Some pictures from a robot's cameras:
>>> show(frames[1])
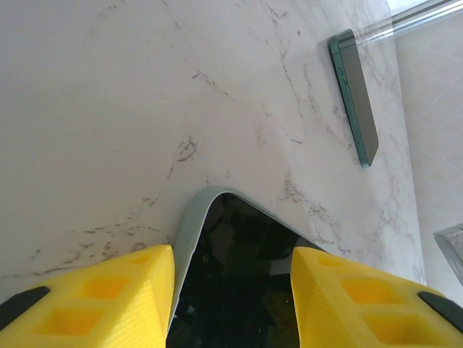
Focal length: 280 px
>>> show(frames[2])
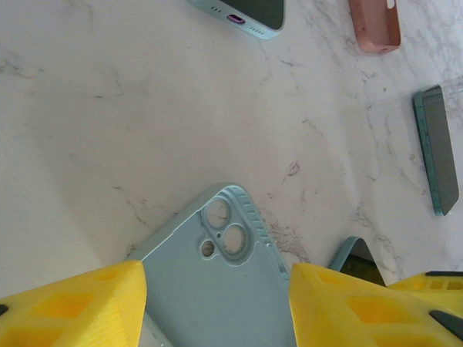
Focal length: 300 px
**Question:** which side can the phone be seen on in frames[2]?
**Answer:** right

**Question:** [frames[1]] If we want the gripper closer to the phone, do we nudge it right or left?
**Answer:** right

